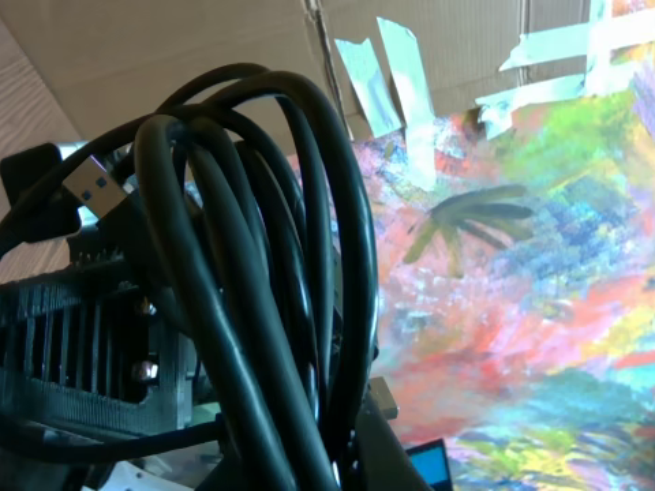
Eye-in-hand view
Input: Which one's nearer, the spot at (x=274, y=130) or the spot at (x=487, y=293)?
Output: the spot at (x=274, y=130)
Input: Tell me the distance between the camera and the spot at (x=650, y=201). Answer in mm.
Output: 933 millimeters
Input: Next: the spot at (x=336, y=72) or the spot at (x=531, y=332), which is closer to the camera?
Output: the spot at (x=336, y=72)
Input: In the actual world, the spot at (x=274, y=130) is how far from the spot at (x=531, y=332) (mm)?
Output: 959 millimeters
Input: Estimate the true distance between the spot at (x=420, y=120) and the spot at (x=650, y=201). Answer in mm.
Output: 560 millimeters
Input: How far back from the lens is the spot at (x=517, y=454) (mm)?
Output: 1714 millimeters
